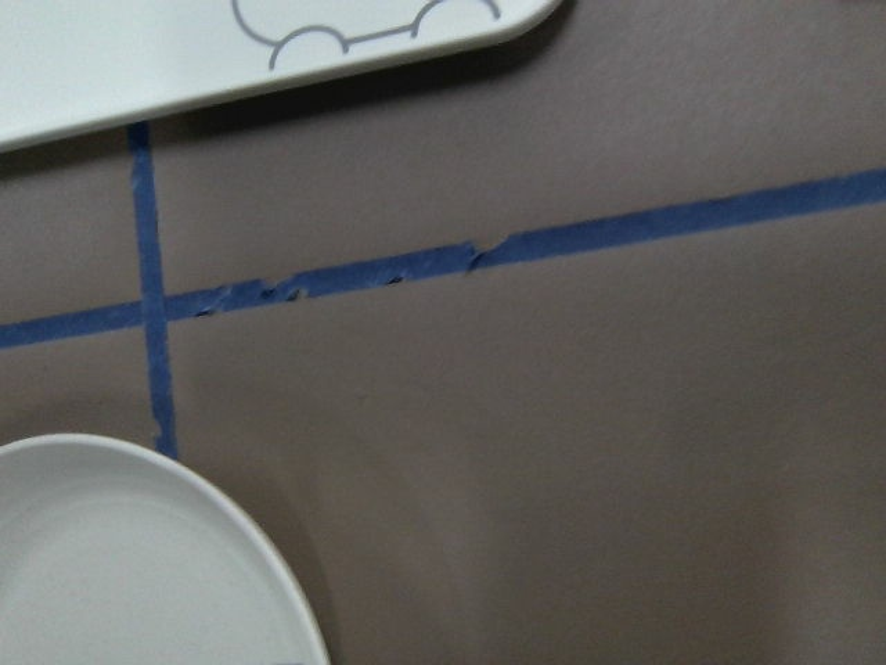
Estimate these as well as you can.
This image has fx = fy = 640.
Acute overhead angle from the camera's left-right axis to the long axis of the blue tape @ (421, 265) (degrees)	8°
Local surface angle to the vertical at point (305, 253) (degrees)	90°
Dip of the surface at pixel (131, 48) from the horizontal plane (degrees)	1°
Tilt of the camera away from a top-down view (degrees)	14°
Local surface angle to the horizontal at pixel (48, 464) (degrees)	40°
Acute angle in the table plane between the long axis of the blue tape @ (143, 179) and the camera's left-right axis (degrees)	83°
